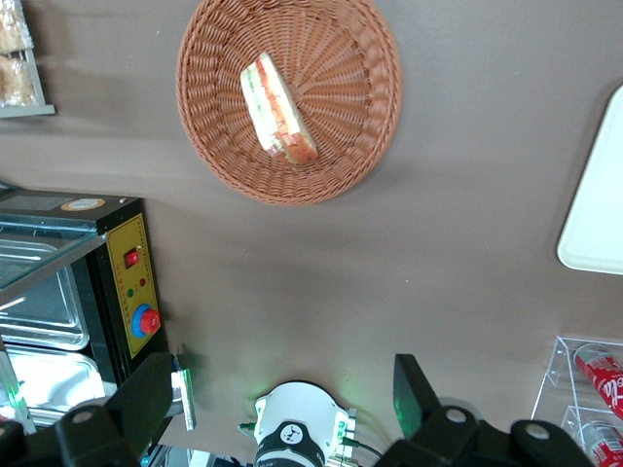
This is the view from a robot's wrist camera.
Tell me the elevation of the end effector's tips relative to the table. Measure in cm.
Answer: 43
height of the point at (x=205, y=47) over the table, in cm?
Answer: 3
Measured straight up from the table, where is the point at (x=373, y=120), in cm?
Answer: 2
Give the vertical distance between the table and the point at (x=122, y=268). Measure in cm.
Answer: 9
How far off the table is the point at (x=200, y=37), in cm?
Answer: 4
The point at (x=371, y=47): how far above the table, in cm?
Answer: 2
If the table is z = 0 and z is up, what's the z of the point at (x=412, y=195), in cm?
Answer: 0
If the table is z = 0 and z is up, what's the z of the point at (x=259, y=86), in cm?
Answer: 6
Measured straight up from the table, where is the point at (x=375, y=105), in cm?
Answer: 2
